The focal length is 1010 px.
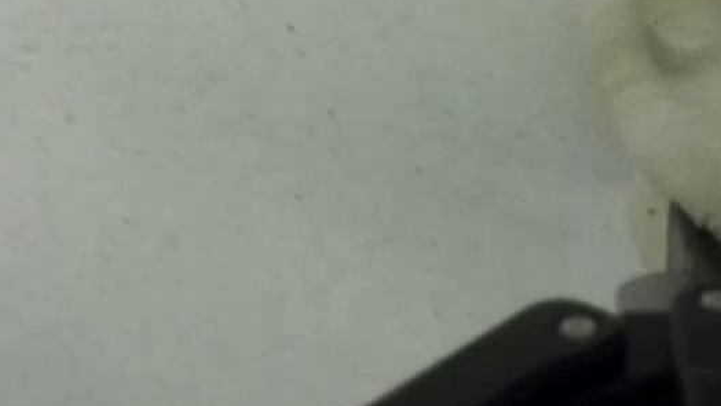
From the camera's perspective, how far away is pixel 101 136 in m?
0.401

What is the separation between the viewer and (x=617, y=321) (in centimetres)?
11.9

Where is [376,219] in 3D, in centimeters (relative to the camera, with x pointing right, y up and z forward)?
(0.7, -0.6, 40.3)

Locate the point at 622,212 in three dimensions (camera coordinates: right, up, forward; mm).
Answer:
(103, -4, 390)

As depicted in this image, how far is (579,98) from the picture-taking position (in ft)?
1.210

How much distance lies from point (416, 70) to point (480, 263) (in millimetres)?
88

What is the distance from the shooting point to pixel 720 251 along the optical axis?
13.9 centimetres

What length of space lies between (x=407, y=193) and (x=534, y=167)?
0.050 m

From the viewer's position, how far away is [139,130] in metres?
0.397

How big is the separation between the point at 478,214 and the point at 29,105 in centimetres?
17.2

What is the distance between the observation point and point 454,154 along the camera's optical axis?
0.386 meters

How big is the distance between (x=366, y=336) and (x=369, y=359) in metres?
0.012

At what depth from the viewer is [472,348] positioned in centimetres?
11.8

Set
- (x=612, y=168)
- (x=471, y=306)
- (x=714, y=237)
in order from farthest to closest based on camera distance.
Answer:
(x=471, y=306), (x=612, y=168), (x=714, y=237)

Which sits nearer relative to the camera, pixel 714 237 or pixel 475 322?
pixel 714 237

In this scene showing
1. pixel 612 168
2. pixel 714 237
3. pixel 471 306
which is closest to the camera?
pixel 714 237

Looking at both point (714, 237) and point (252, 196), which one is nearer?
point (714, 237)

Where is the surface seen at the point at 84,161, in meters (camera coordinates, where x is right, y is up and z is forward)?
(-0.103, 0.017, 0.408)

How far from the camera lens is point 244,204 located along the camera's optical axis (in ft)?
1.338

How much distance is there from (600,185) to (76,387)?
0.241 meters

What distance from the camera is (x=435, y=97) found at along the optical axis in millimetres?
374

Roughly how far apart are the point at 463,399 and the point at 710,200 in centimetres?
6.2

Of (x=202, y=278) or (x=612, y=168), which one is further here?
(x=202, y=278)
